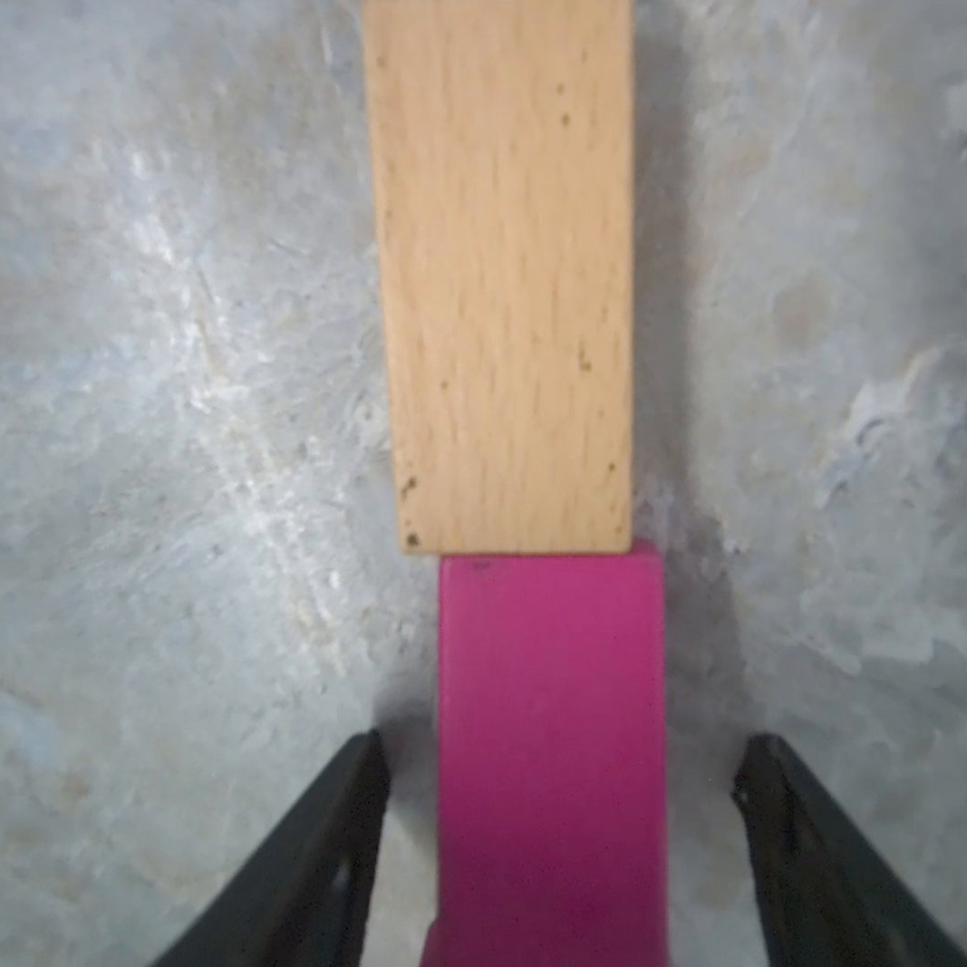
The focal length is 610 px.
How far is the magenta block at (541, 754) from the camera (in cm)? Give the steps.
Actual size: about 2.9 cm
Edge pixels: (439, 754), (665, 754)
Size in pixels = 665 - 439 = 226 px
Depth = focal length * actual size / size in pixels = 610 * 2.9 / 226 = 7.8 cm
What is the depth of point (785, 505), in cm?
9.2
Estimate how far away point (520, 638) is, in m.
0.078
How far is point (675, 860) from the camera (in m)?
0.104
